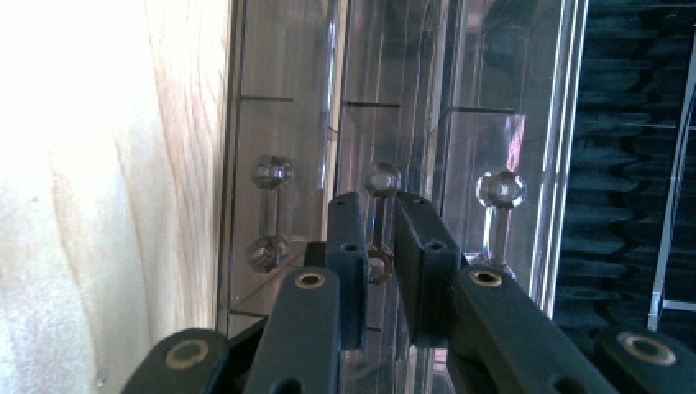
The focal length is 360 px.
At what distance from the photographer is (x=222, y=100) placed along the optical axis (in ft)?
0.37

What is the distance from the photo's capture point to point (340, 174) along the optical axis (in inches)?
3.64

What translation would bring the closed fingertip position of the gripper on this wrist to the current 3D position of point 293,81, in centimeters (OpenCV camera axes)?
(-2.6, -4.3, 0.1)

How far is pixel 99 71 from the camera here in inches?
2.65

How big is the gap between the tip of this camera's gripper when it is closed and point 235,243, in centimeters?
4.7

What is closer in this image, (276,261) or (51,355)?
(51,355)

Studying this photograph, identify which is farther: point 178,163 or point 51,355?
point 178,163

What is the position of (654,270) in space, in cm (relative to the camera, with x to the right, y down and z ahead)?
(145.5, 34.7, 167.9)

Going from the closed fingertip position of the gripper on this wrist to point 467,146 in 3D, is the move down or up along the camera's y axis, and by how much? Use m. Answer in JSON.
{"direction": "up", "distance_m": 0.019}

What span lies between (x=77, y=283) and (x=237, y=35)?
0.09 meters

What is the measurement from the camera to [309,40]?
0.354 feet

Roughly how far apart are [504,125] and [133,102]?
3.34 inches

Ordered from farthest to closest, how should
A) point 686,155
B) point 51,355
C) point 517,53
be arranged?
point 686,155 → point 517,53 → point 51,355

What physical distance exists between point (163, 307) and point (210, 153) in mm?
46

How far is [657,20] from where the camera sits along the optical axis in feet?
5.23

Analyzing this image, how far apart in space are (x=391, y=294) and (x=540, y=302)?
0.121ft

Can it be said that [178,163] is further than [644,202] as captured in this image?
No

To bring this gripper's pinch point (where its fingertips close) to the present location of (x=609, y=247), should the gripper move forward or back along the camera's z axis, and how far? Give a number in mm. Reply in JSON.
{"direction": "forward", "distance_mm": 1603}

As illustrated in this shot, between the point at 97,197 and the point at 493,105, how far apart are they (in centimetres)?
8.9

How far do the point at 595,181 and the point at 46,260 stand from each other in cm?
206.0

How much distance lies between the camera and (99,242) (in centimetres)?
7.1

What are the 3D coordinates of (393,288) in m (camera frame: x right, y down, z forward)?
(0.012, 0.024, 0.092)

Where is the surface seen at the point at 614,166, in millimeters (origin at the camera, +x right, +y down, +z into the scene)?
(1268, -144, 1679)

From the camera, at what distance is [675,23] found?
1.58 metres

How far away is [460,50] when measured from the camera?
0.09 m

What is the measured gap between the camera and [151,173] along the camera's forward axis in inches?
3.32

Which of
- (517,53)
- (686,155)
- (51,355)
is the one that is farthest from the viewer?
(686,155)
